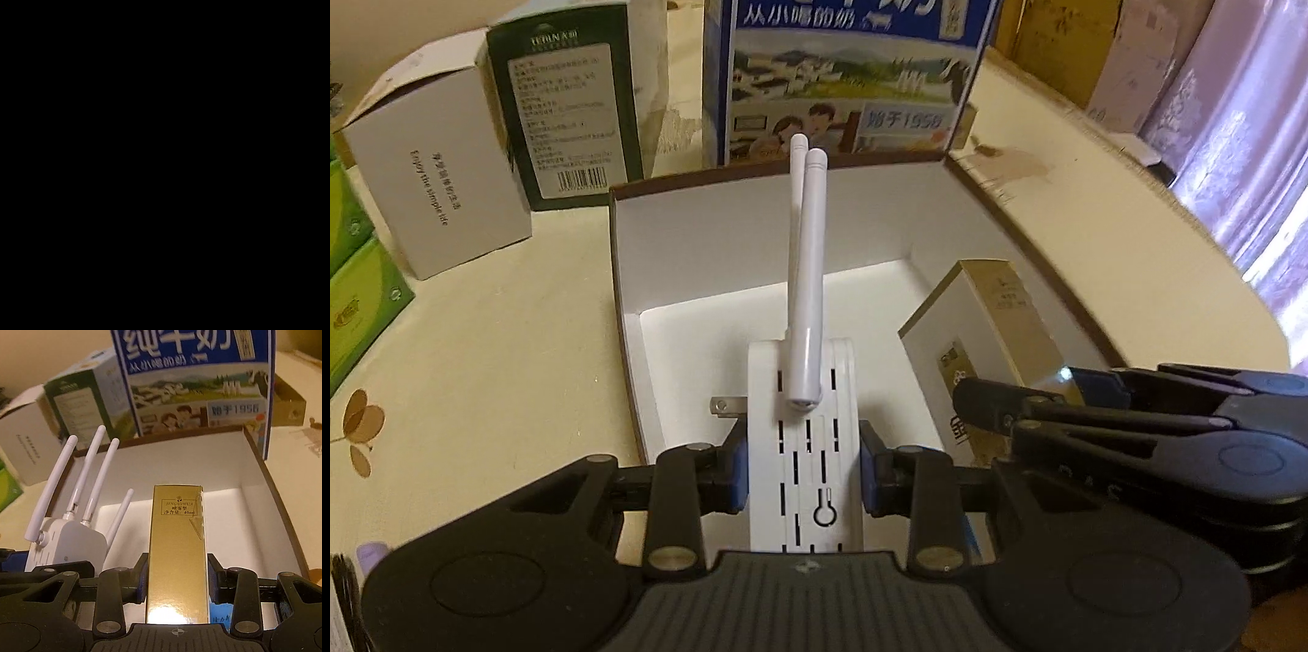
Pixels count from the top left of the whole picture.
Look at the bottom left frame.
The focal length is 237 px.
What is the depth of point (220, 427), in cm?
29.9
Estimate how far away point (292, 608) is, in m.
0.063
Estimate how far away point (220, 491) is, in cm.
37.2
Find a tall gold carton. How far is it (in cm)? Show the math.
Pixel: (177, 546)
Edges: (148, 554), (207, 554)
Size in pixels = 207 - 148 = 59 px
Real size ~ 3.1 cm
Distance from the camera = focal length * real size / size in pixels = 237 * 3.1 / 59 = 12.5 cm
